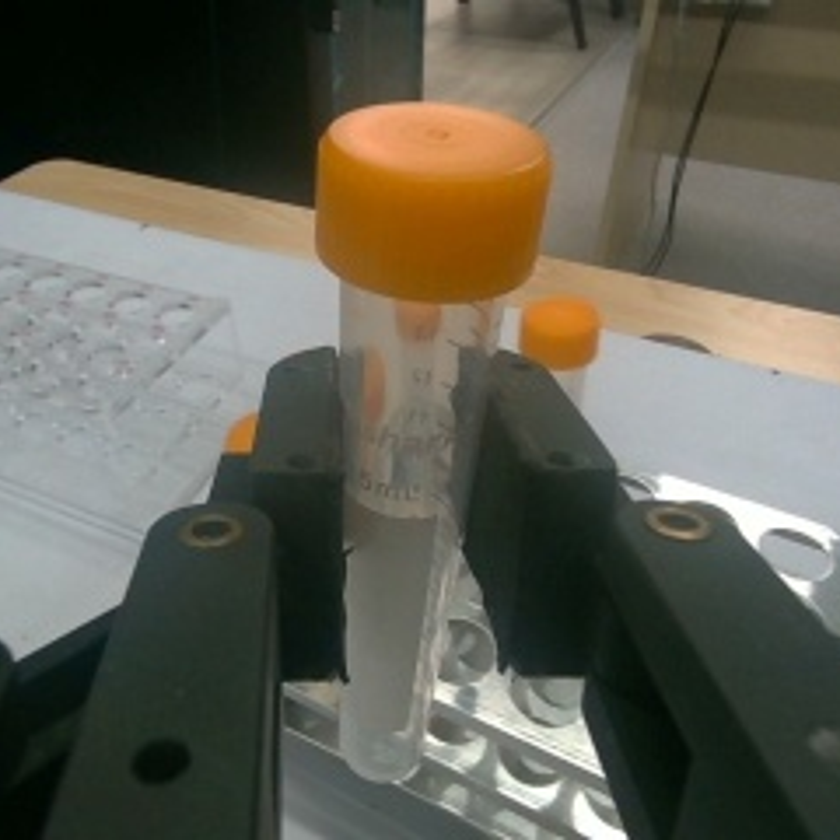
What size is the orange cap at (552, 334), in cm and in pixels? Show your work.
Real size ≈ 1.9 cm
Edges: (523, 334), (596, 334)
Size in the image = 596 - 523 = 73 px
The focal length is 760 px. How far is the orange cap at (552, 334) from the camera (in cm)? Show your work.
Distance from the camera = focal length · real size / size in the image = 760 · 1.9 / 73 = 19.8 cm
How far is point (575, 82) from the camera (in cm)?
277.2
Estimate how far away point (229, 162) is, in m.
1.488
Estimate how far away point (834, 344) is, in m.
0.430
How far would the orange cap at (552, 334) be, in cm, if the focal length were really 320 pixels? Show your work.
Distance from the camera = focal length · real size / size in the image = 320 · 1.9 / 73 = 8.3 cm
